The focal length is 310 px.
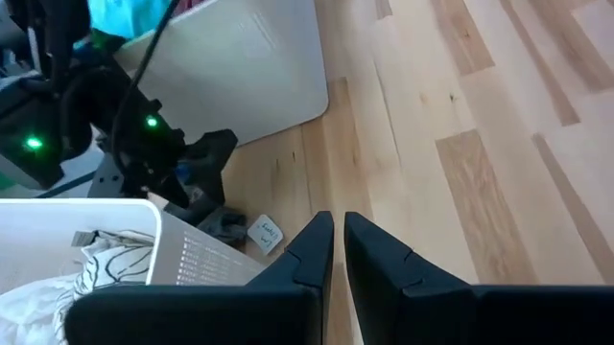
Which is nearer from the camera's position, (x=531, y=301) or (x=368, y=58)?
(x=531, y=301)

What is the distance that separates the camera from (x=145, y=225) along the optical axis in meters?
0.243

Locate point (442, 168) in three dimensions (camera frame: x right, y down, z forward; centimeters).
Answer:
(14.7, -0.8, 34.3)

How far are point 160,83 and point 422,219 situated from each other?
1.045ft

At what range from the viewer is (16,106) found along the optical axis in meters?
0.225

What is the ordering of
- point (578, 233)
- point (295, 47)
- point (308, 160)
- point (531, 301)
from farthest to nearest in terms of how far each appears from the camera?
point (308, 160) → point (295, 47) → point (578, 233) → point (531, 301)

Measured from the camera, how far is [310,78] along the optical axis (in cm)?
37.9

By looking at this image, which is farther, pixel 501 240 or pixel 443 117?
pixel 443 117

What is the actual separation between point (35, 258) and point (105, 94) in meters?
0.215

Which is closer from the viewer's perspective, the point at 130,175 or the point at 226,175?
the point at 130,175

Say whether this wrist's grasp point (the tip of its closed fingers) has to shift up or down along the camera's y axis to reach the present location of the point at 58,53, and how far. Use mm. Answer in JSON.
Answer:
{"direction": "up", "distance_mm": 112}

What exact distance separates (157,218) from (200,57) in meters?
0.189

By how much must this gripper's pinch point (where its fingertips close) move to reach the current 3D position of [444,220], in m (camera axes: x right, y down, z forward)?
(0.130, 0.028, 0.213)

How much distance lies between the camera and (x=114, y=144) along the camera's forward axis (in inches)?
11.16

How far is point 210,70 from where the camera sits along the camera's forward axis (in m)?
0.327

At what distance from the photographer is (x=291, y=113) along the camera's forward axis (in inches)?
16.51

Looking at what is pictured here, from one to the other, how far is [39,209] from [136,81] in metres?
0.136

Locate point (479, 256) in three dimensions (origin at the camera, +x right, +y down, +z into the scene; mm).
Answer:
(163, 78, 297)

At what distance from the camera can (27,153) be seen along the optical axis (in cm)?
22.9

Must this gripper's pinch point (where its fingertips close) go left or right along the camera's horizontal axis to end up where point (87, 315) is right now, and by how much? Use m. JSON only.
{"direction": "left", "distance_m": 0.035}

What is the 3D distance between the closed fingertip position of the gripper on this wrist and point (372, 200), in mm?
263

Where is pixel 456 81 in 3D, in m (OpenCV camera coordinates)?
(0.178, -0.114, 0.375)

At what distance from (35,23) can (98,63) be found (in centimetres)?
4.7

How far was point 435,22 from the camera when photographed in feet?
1.380

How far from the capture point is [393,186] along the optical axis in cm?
36.0

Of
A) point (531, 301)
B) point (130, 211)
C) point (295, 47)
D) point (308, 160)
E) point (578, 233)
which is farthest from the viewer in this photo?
point (308, 160)

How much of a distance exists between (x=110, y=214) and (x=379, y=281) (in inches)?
9.27
